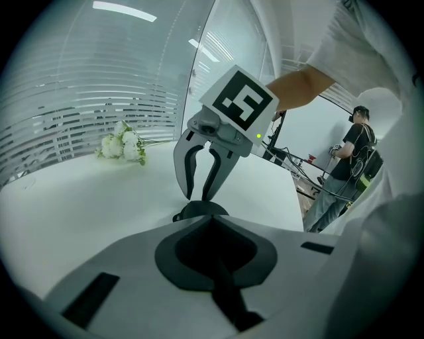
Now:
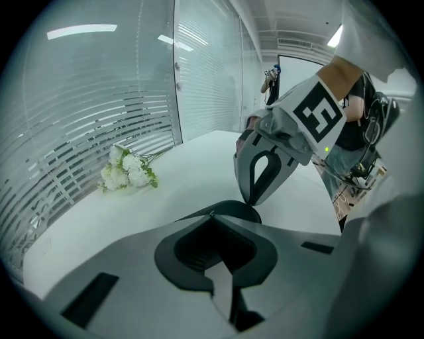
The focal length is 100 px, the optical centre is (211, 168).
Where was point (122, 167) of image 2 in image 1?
[121, 139]
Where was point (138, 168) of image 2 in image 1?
[133, 144]
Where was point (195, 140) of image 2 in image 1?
hidden
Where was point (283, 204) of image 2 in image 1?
[249, 208]
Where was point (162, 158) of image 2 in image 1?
[157, 146]
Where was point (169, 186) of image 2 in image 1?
[153, 167]
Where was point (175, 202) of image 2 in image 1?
[153, 179]
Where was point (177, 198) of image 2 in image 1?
[156, 177]
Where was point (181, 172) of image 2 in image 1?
[168, 160]
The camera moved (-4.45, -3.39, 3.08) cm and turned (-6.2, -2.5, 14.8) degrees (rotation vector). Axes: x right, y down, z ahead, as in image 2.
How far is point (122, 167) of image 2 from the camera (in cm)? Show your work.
Match in image 1: (121, 139)
Lens distortion: too large to triangulate
Depth by eye ≈ 17.4 cm
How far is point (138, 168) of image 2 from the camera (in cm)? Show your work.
Match in image 1: (133, 144)
Lens distortion: too large to triangulate
Depth by eye ≈ 18.7 cm
